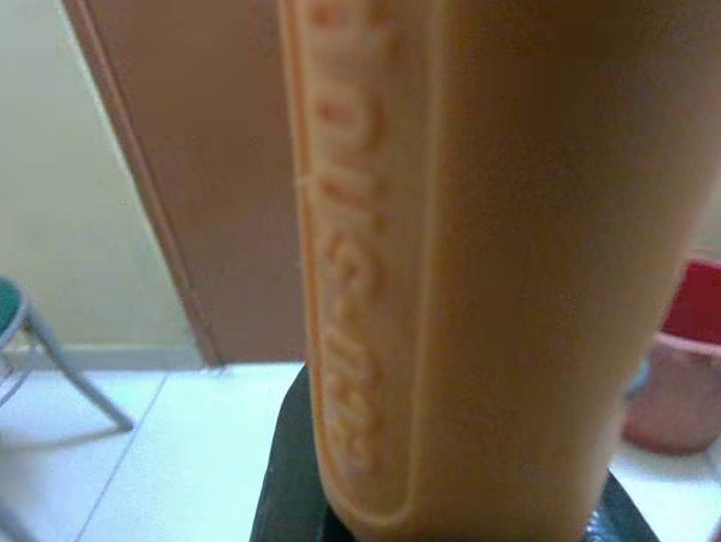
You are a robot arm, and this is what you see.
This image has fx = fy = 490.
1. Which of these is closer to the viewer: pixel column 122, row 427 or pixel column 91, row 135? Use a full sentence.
In the comparison between pixel column 122, row 427 and pixel column 91, row 135, the closer to the camera is pixel column 91, row 135.
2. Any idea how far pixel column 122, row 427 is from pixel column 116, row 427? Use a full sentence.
The distance separating pixel column 122, row 427 and pixel column 116, row 427 is roughly 4.2 cm.
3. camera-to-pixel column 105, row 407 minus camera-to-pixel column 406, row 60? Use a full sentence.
Compared with pixel column 406, row 60, pixel column 105, row 407 is farther from the lens by 92.2 cm.
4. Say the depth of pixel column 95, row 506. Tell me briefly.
The depth of pixel column 95, row 506 is 90.9 cm.
